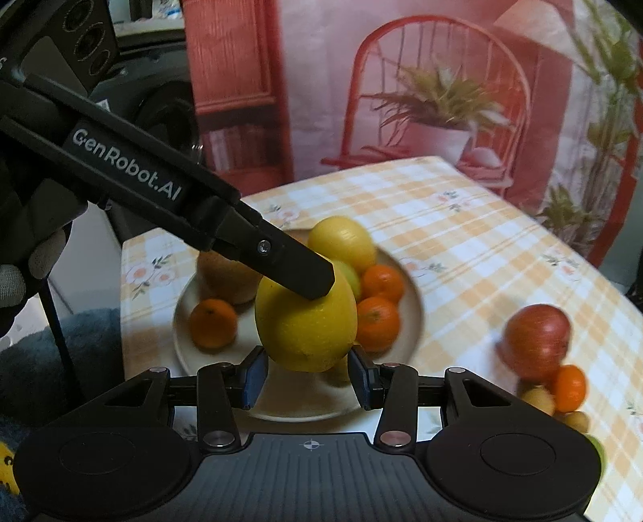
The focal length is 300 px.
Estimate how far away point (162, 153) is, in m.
0.063
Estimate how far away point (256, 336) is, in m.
0.233
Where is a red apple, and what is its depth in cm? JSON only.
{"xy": [534, 343], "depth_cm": 16.1}
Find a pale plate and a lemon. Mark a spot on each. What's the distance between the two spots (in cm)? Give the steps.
Pale plate: pixel (291, 396), depth: about 19.5 cm
Lemon: pixel (302, 334), depth: about 12.3 cm
Offset across the image: about 5.8 cm
Depth offset = 19.5 - 12.3 = 7.2 cm
Distance = sqrt(offset across the image^2 + depth offset^2) = sqrt(5.8^2 + 7.2^2) = 9.2 cm
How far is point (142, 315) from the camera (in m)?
0.258
